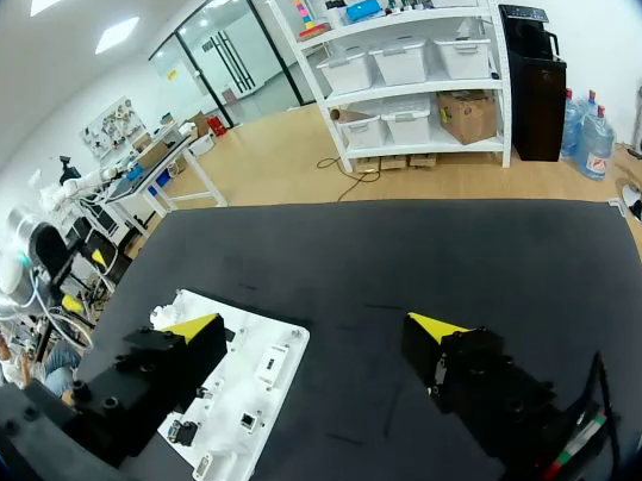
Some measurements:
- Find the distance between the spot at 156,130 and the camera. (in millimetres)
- 2722 mm
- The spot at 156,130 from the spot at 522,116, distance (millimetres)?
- 3986 mm
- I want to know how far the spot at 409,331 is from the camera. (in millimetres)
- 100 mm
